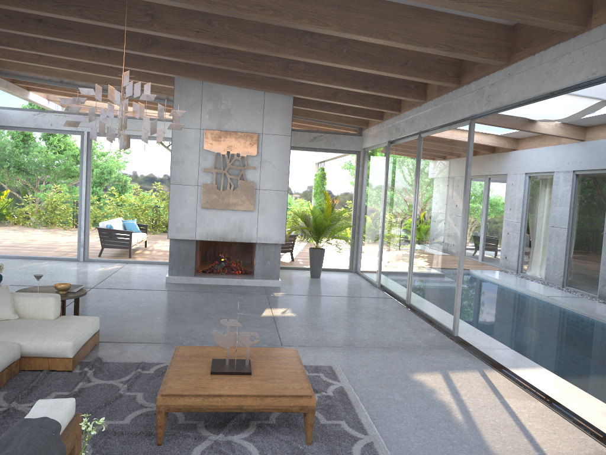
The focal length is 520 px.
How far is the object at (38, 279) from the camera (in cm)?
566.2
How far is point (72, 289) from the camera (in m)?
6.039
